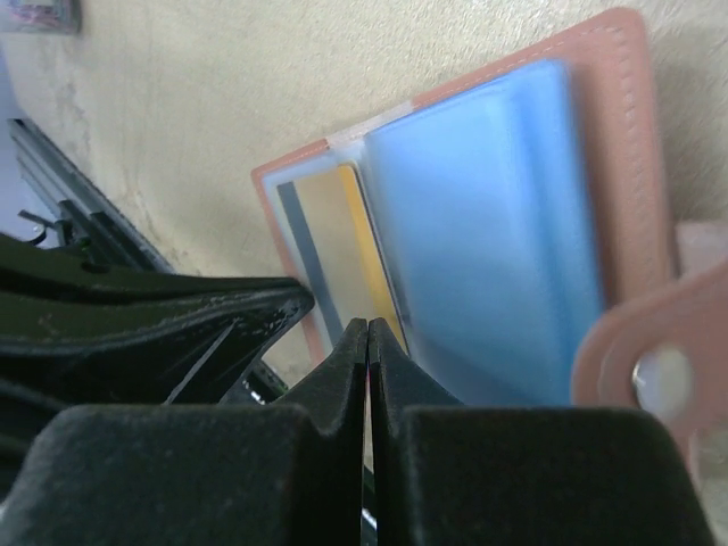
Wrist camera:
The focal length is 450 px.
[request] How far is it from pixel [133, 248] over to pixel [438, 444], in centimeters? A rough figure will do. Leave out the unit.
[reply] 40
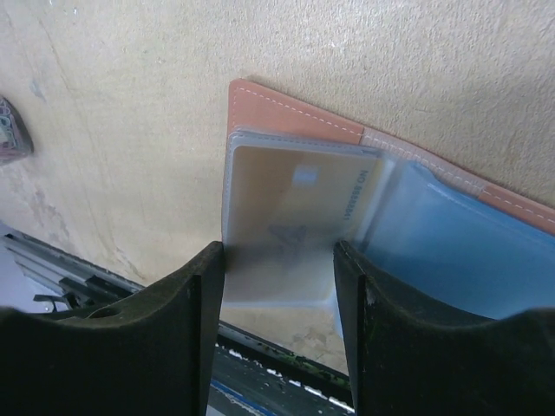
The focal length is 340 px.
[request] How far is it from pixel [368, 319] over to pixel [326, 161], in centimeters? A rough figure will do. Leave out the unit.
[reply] 6
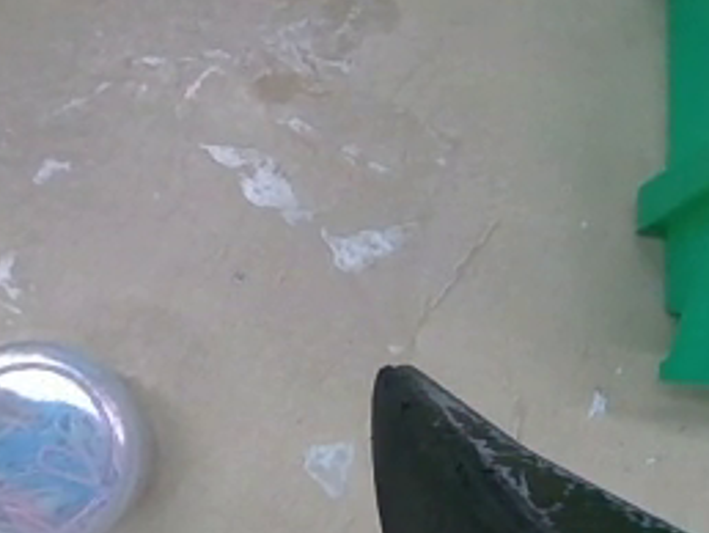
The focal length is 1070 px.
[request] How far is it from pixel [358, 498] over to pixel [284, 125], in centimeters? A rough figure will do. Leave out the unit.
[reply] 12
